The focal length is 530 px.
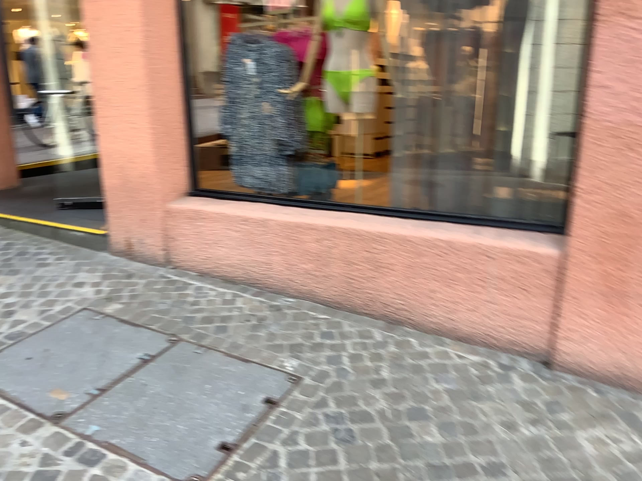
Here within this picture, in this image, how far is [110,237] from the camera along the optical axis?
3.81 m

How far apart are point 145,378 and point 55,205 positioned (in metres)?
2.78

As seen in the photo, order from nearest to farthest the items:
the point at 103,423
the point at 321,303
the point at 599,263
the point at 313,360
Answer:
the point at 103,423 → the point at 599,263 → the point at 313,360 → the point at 321,303

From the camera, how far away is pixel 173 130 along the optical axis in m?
3.37

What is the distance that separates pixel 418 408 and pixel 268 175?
1.95m

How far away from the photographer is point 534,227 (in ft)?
8.69

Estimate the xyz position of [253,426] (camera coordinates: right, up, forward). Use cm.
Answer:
(-24, -72, 206)

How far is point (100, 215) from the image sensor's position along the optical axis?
426cm

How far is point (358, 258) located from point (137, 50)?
1.82 m

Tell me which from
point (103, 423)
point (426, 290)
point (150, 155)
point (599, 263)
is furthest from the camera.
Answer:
point (150, 155)

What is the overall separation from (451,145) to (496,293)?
33.6 inches

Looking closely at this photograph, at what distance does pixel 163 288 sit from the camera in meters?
3.23

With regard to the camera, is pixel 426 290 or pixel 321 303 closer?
pixel 426 290

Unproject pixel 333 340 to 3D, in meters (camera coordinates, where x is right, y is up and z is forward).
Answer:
(0.09, -0.50, 2.66)

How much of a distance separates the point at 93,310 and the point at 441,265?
190 cm

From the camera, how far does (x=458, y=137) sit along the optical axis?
9.37 feet

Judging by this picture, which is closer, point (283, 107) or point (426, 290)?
point (426, 290)

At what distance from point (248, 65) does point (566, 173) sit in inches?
82.8

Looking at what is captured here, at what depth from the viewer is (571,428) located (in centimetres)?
206

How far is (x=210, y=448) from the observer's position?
76.6 inches

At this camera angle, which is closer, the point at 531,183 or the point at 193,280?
the point at 531,183

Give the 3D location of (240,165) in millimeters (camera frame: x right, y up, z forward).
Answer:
(-523, 527, 3715)

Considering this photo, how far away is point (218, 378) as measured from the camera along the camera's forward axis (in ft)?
7.77
